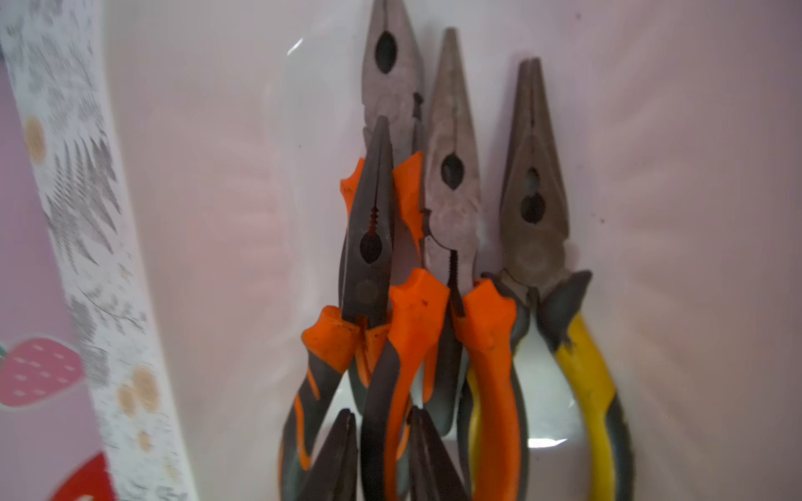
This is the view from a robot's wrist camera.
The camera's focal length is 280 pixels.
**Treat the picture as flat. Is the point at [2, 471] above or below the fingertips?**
below

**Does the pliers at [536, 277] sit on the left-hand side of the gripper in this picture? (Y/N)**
N

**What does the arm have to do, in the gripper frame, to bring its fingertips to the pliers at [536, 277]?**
right 1.8 inches / up 1.7 inches / forward 0.6 inches

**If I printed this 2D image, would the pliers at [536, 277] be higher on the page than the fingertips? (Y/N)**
Y

